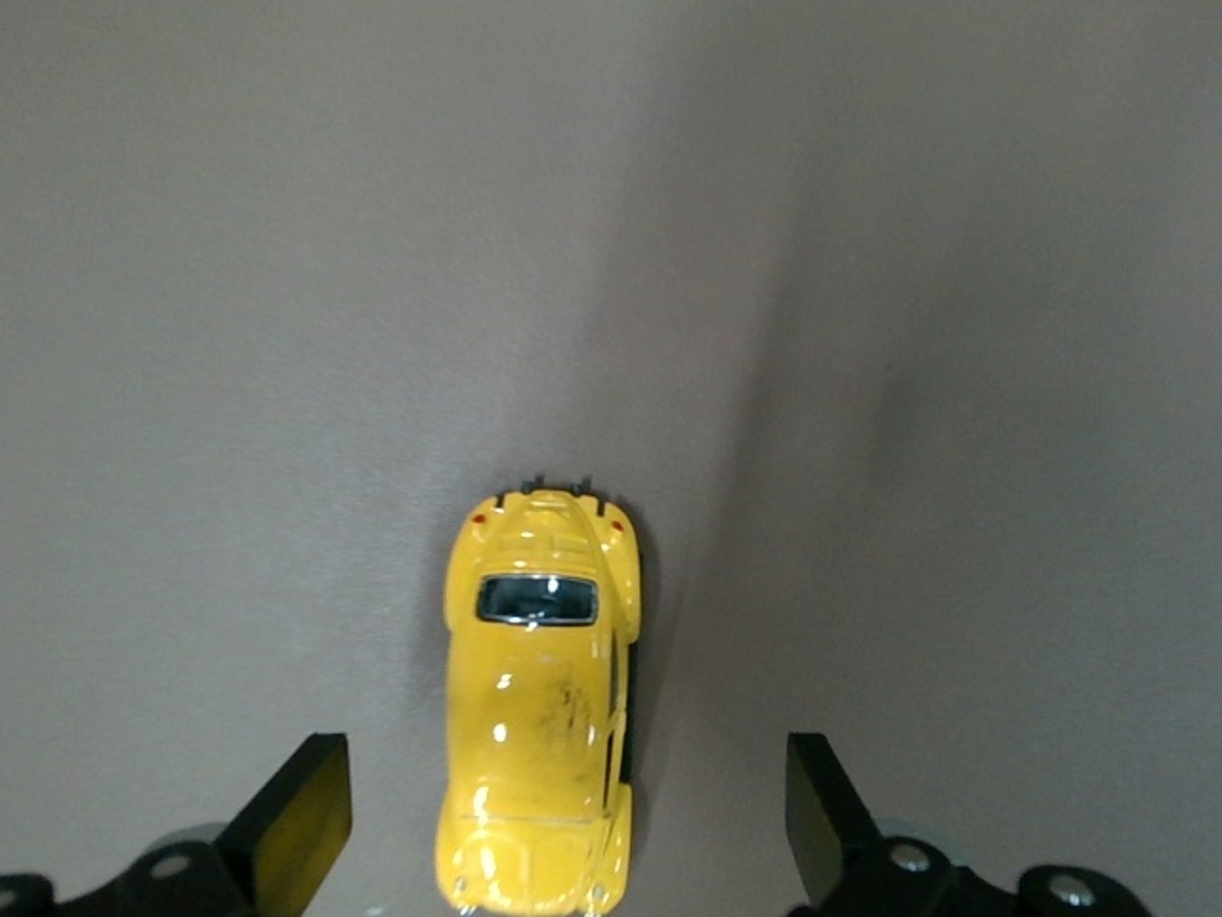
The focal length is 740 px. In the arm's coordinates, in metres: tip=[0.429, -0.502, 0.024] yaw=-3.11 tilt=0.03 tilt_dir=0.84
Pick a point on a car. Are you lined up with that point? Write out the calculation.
Car: pixel (539, 709)
Where the gripper would land: (570, 746)
Gap right in the picture ≈ -0.007 m
Gap up in the picture ≈ 0.009 m
Picture right, in the arm's axes = (cos(yaw), sin(yaw)) = (cos(-3.11), sin(-3.11)) = (-1.000, -0.032)
Picture up, in the arm's axes = (-sin(yaw), cos(yaw)) = (0.032, -1.000)
Move = gap right · picture right + gap up · picture up = -0.007 · (-1.000, -0.032) + 0.009 · (0.032, -1.000) = (0.007, -0.009) m
Target = tip + move = (0.429, -0.502) + (0.007, -0.009) = (0.436, -0.511) m
Length of the move = √(0.007² + (-0.009)²) = 0.011 m
Lined up (within 0.02 m)? 0.011 < 0.02, so yes
